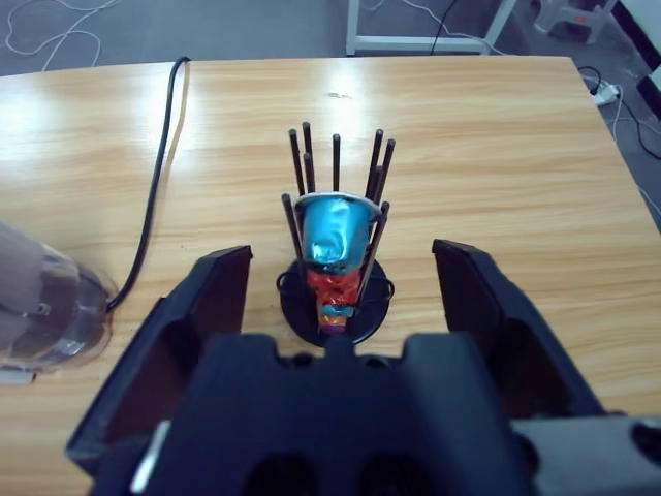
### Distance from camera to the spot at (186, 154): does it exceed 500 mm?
Nope

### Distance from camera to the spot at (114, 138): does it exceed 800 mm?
Nope

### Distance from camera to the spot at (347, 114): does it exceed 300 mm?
Yep

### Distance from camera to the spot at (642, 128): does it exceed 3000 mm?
Nope

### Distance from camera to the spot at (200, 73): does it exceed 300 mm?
Yep

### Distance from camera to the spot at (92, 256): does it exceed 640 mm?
Nope

